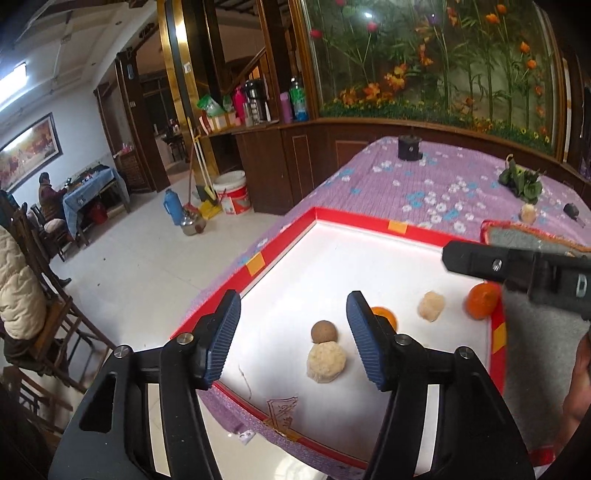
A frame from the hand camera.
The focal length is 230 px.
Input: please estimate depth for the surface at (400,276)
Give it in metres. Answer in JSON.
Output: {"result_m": 0.230}
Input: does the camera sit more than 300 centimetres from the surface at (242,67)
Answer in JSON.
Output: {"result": false}
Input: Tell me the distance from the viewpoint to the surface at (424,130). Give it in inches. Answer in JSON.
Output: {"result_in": 42.6}
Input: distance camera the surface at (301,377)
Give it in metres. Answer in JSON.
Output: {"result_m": 0.156}
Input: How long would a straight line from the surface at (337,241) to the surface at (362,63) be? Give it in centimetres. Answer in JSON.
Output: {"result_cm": 141.5}
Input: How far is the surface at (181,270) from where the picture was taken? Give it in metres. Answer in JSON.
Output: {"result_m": 1.527}
